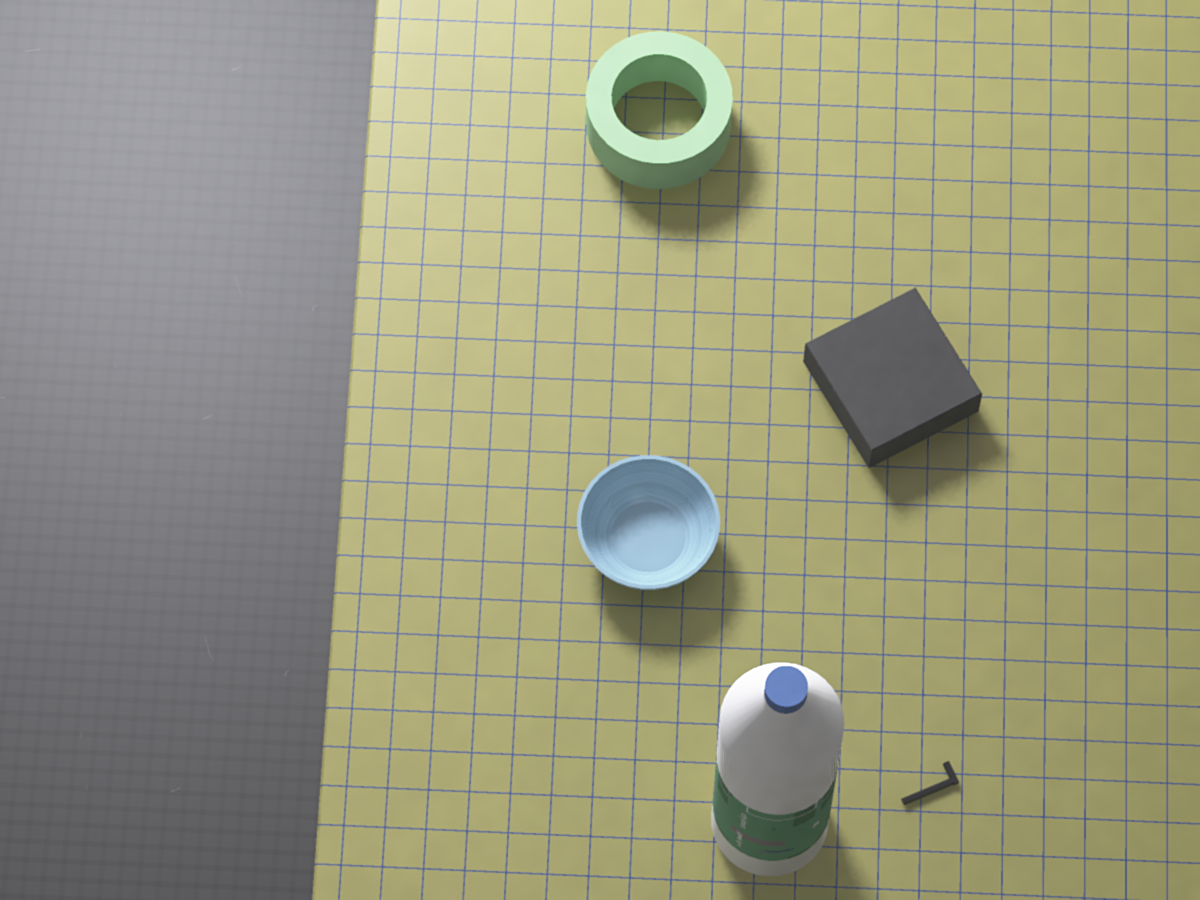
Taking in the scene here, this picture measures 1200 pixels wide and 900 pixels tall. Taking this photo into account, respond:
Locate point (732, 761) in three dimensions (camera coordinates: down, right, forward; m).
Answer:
(0.219, 0.093, 3.195)

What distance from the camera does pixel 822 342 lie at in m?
3.518

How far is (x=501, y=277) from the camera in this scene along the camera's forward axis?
3579mm

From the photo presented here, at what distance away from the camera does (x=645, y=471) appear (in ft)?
11.461

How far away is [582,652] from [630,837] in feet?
0.497

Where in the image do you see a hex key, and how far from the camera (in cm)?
(934,787), 341.7 cm

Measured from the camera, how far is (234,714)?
410.8cm

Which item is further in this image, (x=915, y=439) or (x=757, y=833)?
(x=915, y=439)

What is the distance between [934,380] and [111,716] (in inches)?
38.15

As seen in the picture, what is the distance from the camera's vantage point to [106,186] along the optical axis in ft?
14.122

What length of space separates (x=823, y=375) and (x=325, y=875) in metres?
0.546

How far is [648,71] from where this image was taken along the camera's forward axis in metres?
3.625

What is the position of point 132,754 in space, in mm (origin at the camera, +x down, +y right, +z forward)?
(275, -422, 4094)

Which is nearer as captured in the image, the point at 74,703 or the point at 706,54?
the point at 706,54

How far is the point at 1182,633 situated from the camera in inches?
136.58

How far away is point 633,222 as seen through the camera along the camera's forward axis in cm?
359.7

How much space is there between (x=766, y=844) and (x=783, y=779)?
0.154 metres

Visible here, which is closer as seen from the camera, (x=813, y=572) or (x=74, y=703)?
(x=813, y=572)
